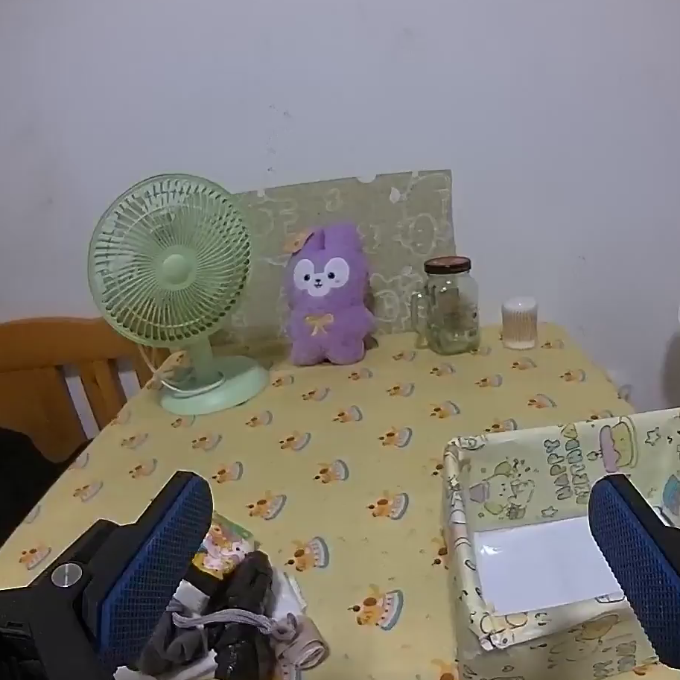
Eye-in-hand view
### Which way, closer to the camera or farther from it, must the box at (541, 614) be carried to arrive at the green desk fan?
a. farther b. closer
a

### Is the purple plush rabbit less than 7.4 centimetres wide?
a. Yes b. No
b

### For moving the green desk fan to the box at (541, 614), state the direction in the image: up or down.
a. up b. down
b

### Using the purple plush rabbit as the anchor, which vertical direction in the image is the box at (541, 614)? Select up or down.
a. down b. up
a

### Compared with the green desk fan, is the box at (541, 614) on the right or the left in the picture?
a. right b. left
a

### Does the purple plush rabbit have to move farther from or closer to the camera to get to the box at (541, 614)?
a. closer b. farther
a

### in this photo, which way does the purple plush rabbit have to slide to end up at the box at (541, 614): right or left?
a. right b. left
a

